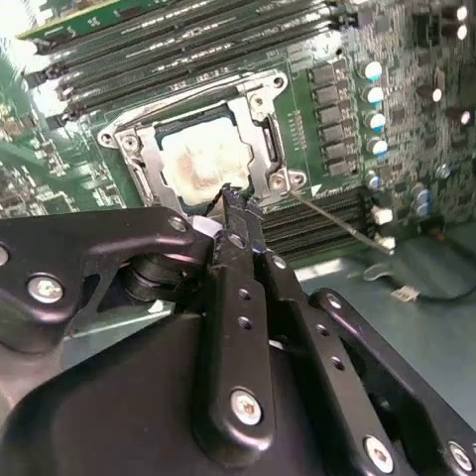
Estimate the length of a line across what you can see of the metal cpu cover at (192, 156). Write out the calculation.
Real size: about 8.2 cm
Opposite edges: (131, 171), (279, 135)
Size in pixels = sqrt((279 - 131)^2 + (171 - 135)^2) = 152 px
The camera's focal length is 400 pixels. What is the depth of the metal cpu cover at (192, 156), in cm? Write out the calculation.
Distance = focal length * real size / size in pixels = 400 * 8.2 / 152 = 21.6 cm
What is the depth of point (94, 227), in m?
0.093
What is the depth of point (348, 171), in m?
0.223
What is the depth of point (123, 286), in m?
0.108
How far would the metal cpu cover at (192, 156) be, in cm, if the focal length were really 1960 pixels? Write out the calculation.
Distance = focal length * real size / size in pixels = 1960 * 8.2 / 152 = 105.7 cm
